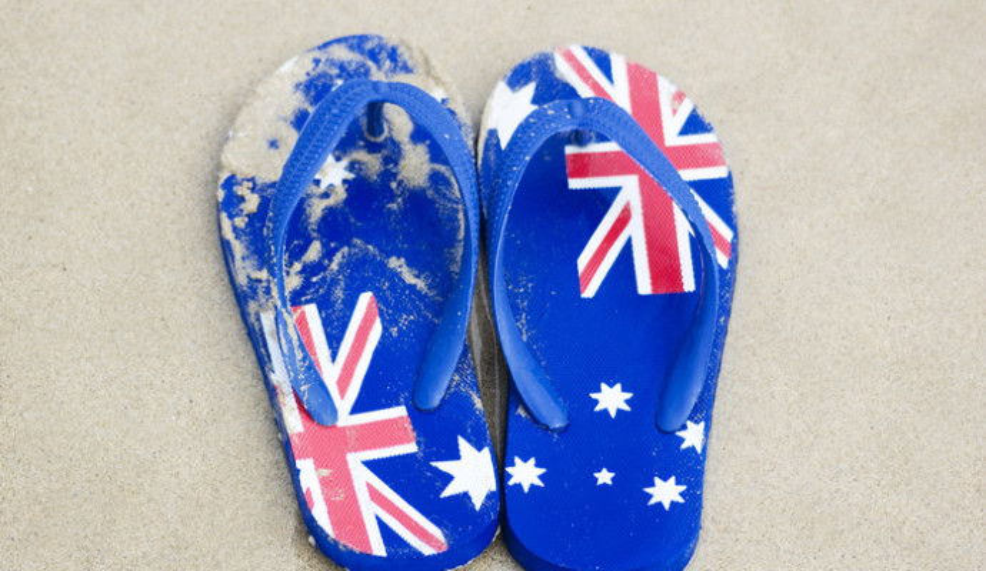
What size is the flip flop strap at <296, 189> along its longest edge in inches? Answer in JSON.
Answer: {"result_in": 5.6}
Can I get the width of the blue flip flop at <365, 301> in inches? Answer in JSON.
Answer: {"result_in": 3.8}
open gripper how much for the flip flop strap at <296, 189> in inches? Answer in JSON.
Answer: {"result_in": 3.4}
How much distance separates the camera from the flip flop strap at <296, 189> in inches? Answer in JSON.
Answer: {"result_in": 28.5}
